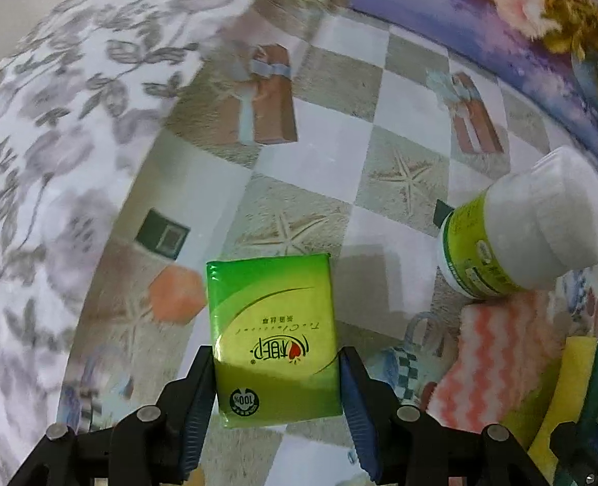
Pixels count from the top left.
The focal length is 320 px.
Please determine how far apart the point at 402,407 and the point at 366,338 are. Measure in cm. 8.9 cm
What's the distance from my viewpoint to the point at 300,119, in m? 0.197 m
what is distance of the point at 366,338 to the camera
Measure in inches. 6.5 in
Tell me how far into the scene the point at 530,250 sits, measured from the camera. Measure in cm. 10.8 cm
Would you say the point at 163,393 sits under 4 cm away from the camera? Nope
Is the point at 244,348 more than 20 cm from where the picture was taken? Nope
